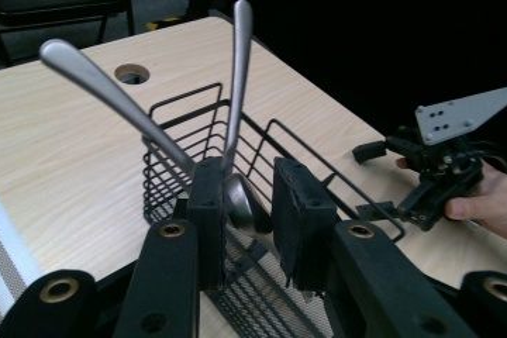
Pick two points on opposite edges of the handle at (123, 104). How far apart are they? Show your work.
True size ~ 10.3 cm
Opposite edges: (44, 43), (186, 153)
Size in the image = sqrt((186 - 44)**2 + (153 - 43)**2) = 180 px
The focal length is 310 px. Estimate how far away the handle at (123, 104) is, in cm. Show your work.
Distance = focal length * true size / size in the image = 310 * 10.3 / 180 = 17.7 cm
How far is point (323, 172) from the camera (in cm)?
39.5
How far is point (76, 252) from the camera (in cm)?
27.5
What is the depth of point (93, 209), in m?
0.304
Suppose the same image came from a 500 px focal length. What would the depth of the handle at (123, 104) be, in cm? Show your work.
Distance = focal length * true size / size in the image = 500 * 10.3 / 180 = 28.6 cm
